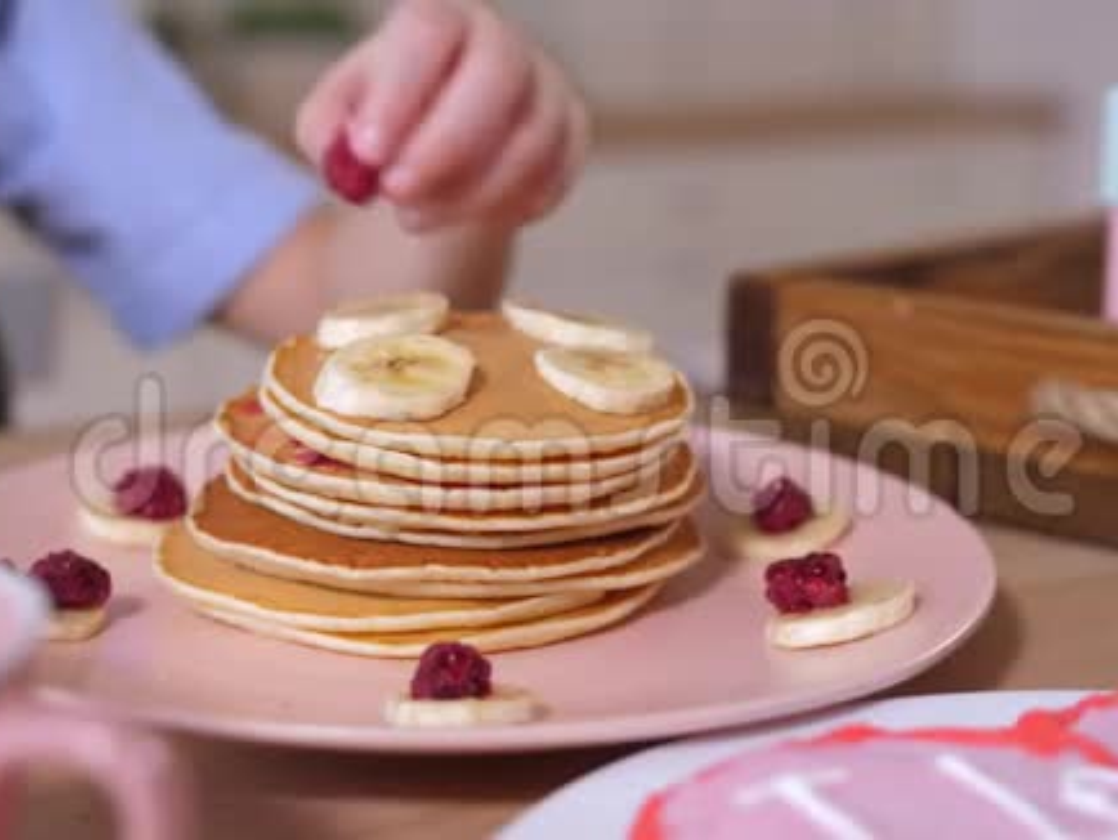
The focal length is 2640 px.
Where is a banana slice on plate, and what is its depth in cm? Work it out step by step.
Pixel: (395, 377)
Endpoints: (315, 385), (475, 367)
Size in the image = √((475 − 315)² + (385 − 367)²) = 161 px
Actual size ≈ 3.9 cm
Depth = focal length × actual size / size in the image = 2640 × 3.9 / 161 = 64.0 cm
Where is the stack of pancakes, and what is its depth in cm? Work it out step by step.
Pixel: (436, 508)
Endpoints: (168, 534), (699, 493)
Size in the image = √((699 − 168)² + (534 − 493)²) = 533 px
Actual size ≈ 12.7 cm
Depth = focal length × actual size / size in the image = 2640 × 12.7 / 533 = 62.9 cm
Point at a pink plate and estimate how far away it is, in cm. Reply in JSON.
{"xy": [575, 678], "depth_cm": 60.3}
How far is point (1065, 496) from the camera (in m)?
0.766
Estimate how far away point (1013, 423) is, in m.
0.797
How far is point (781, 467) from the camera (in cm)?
76.9
